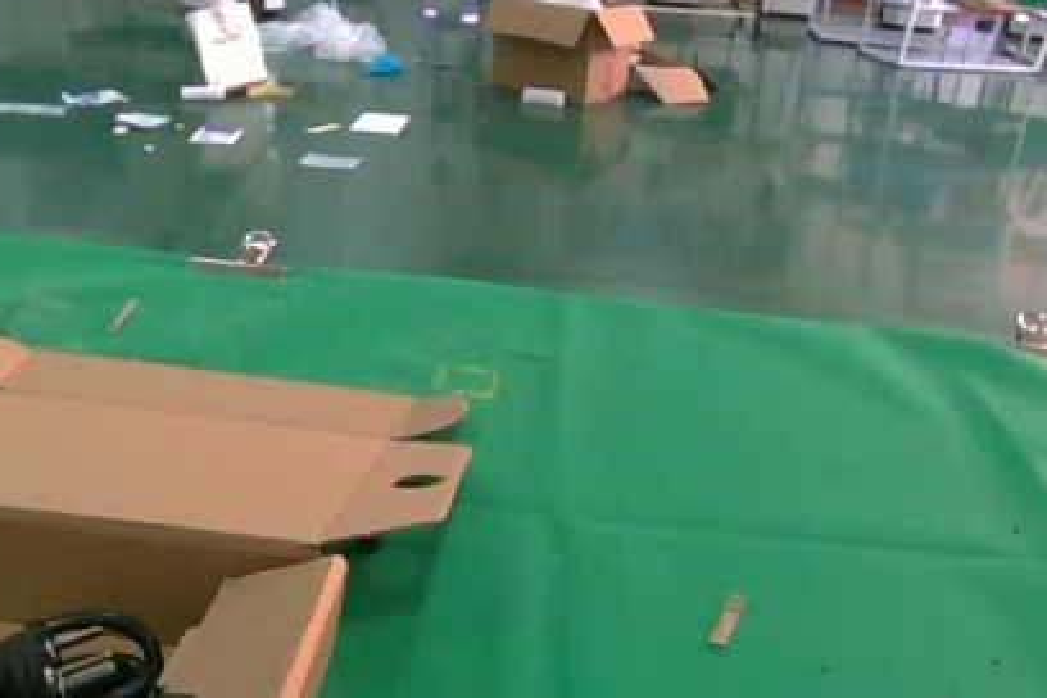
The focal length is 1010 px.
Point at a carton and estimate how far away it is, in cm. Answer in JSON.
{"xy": [553, 44], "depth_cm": 409.9}
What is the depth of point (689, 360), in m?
0.66
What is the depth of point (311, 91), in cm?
403.2
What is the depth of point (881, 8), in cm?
525.5
